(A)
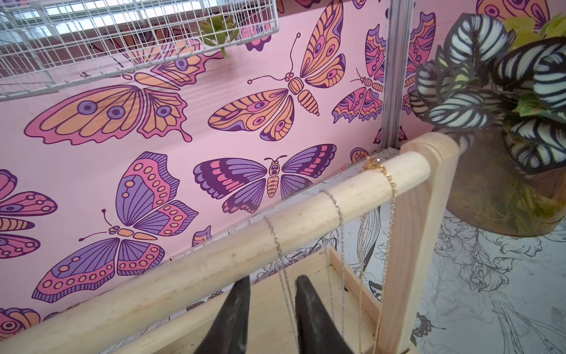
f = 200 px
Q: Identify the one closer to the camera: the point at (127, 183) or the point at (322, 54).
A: The point at (127, 183)
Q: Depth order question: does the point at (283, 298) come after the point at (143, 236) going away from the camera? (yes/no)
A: No
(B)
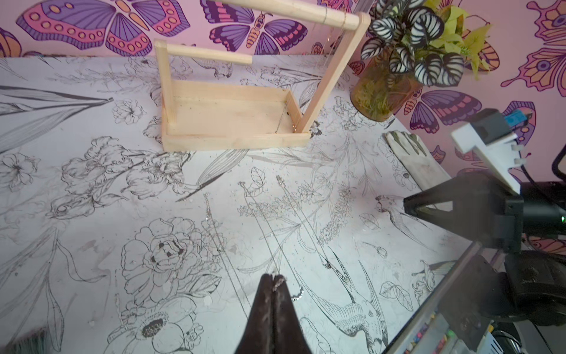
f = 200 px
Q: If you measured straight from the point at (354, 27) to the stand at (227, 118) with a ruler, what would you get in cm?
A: 28.8 cm
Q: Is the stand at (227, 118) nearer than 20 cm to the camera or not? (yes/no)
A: No
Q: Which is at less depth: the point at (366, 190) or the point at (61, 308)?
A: The point at (61, 308)
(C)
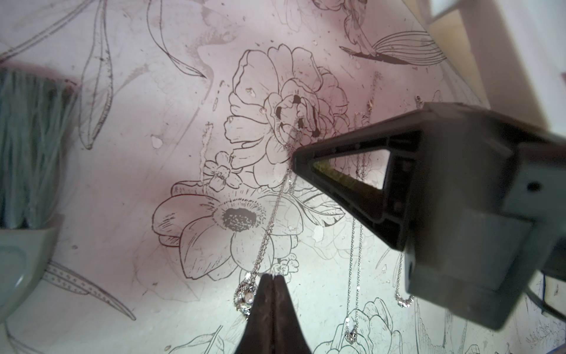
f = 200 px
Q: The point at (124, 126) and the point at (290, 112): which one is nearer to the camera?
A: The point at (124, 126)
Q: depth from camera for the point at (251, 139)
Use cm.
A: 13.6 cm
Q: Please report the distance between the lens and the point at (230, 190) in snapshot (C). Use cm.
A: 13.0 cm
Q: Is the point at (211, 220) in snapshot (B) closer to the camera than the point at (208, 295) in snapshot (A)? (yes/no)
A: No
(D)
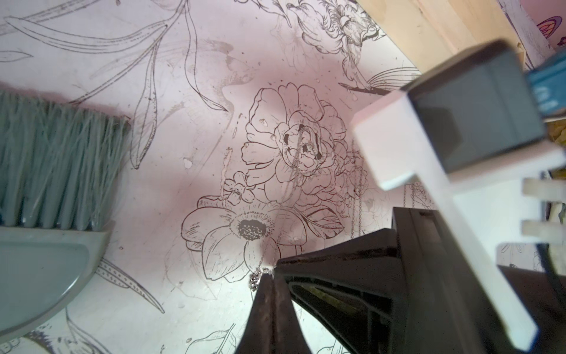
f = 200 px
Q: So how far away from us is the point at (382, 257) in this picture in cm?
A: 10.3 cm
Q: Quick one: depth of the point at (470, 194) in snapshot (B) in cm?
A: 24.5 cm
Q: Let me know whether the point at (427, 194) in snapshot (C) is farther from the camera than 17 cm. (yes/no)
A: No
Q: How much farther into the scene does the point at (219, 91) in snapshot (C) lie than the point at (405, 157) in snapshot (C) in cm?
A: 3.5 cm
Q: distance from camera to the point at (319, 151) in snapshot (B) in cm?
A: 48.7 cm
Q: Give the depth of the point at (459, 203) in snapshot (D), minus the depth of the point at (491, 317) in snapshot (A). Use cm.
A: -17.3 cm
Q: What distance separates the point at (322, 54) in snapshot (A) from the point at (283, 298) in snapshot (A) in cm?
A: 46.4 cm
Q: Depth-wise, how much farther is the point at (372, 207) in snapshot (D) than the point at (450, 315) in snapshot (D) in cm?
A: 13.1 cm
